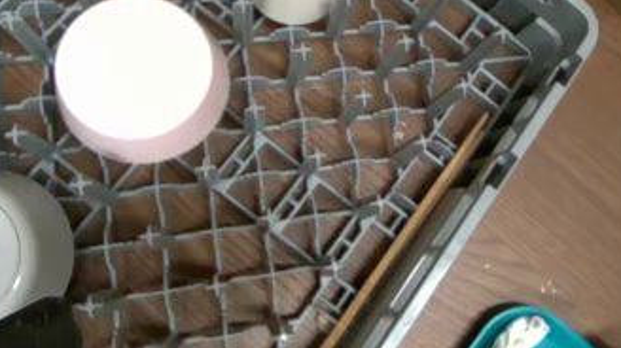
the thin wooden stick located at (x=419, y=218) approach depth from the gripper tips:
330 mm
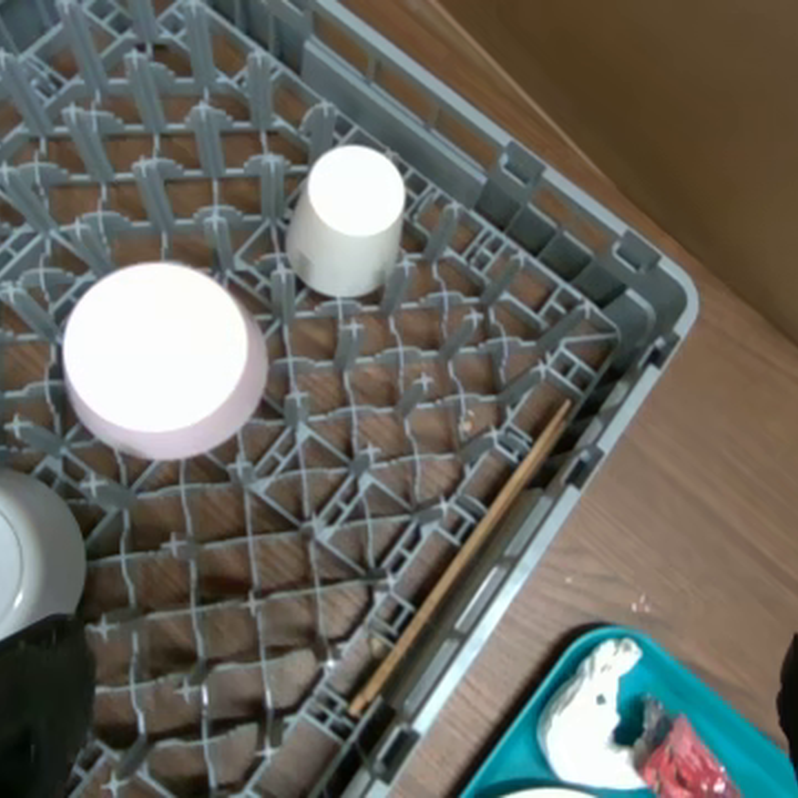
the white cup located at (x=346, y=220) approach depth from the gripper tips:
352 mm
